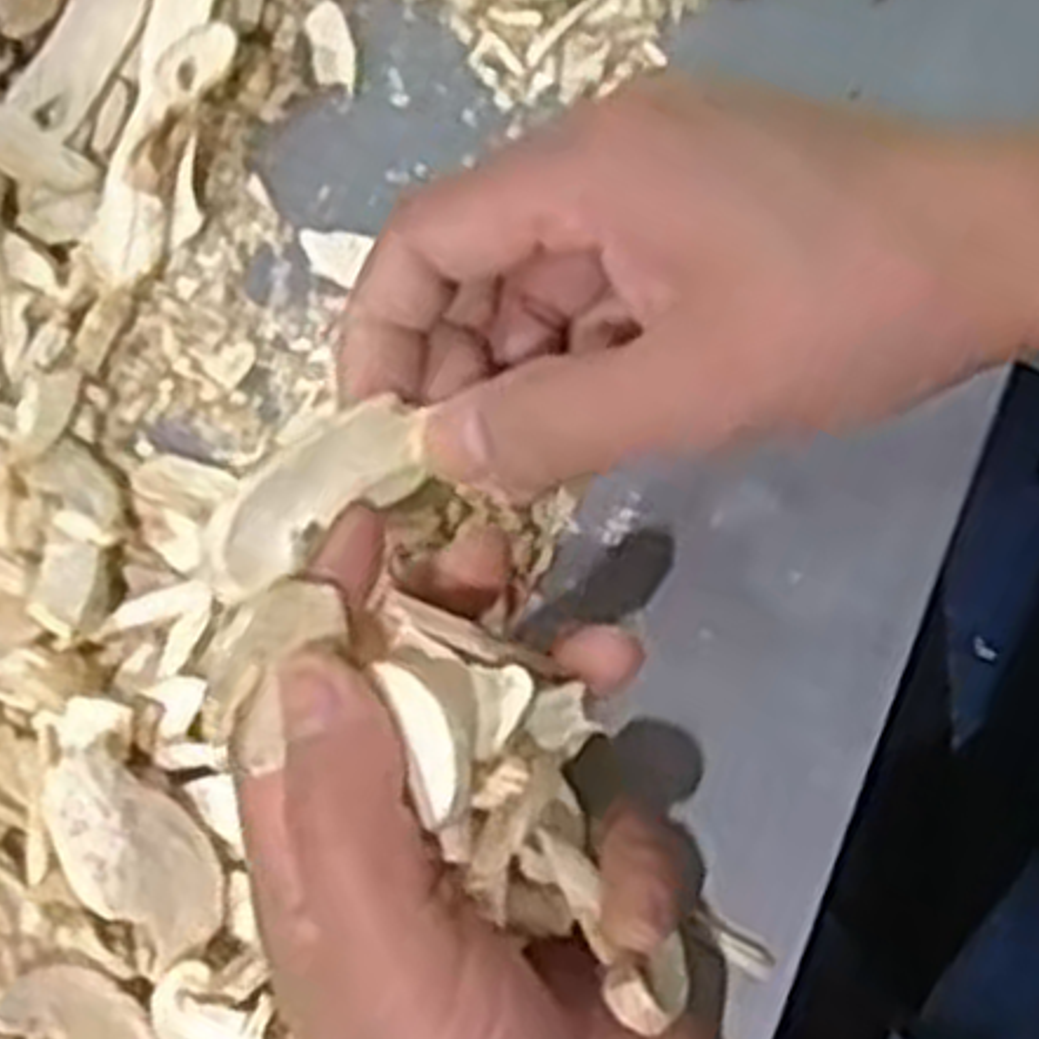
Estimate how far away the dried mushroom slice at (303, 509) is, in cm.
34.8
